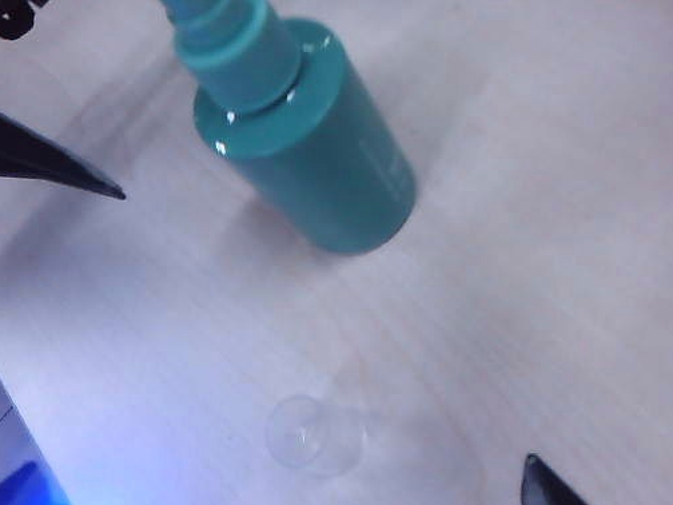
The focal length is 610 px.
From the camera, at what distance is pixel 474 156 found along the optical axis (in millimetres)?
215

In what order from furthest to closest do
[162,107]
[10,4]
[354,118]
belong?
[162,107] → [10,4] → [354,118]

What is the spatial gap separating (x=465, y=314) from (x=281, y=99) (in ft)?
0.294

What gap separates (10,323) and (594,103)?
0.826ft

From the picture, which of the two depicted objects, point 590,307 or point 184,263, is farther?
point 184,263

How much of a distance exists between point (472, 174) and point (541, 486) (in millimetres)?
143

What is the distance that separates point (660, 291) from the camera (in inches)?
6.92

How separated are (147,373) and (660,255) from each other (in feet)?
0.590

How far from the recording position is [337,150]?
0.549ft

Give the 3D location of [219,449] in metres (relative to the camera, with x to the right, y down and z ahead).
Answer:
(-0.039, 0.066, 0.208)

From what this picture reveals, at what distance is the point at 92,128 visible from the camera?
0.299 meters

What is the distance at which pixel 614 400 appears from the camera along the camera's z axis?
0.169 m

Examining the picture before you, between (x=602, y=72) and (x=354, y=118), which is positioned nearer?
(x=354, y=118)

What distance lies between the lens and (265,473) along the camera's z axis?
7.84 inches

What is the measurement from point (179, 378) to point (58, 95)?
0.183 meters

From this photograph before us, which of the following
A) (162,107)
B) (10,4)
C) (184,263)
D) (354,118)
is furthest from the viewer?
(162,107)

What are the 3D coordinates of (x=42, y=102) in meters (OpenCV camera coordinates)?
(-0.156, -0.080, 0.324)

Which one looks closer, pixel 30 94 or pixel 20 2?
pixel 20 2

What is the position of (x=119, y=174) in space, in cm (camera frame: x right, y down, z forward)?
(-9.9, -3.6, 28.0)

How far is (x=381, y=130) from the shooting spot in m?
0.182

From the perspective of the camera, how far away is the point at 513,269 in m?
0.194

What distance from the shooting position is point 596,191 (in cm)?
19.4
